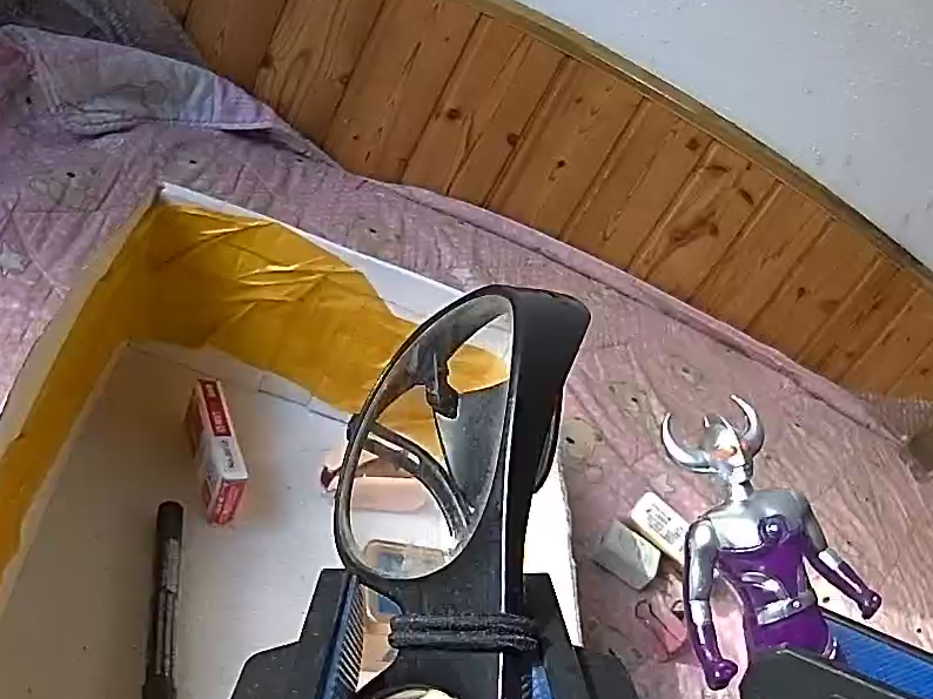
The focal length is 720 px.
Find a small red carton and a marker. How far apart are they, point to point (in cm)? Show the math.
Small red carton: at (217, 466), depth ≈ 35.1 cm
Marker: at (167, 607), depth ≈ 31.1 cm
Offset across the image ≈ 6.5 cm
Depth offset = 35.1 − 31.1 = 4.0 cm
Total distance = √(offset across the image² + depth offset²) = √(6.5² + 4.0²) = 7.6 cm
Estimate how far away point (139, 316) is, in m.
0.405
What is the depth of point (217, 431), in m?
0.364
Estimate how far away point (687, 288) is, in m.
0.812
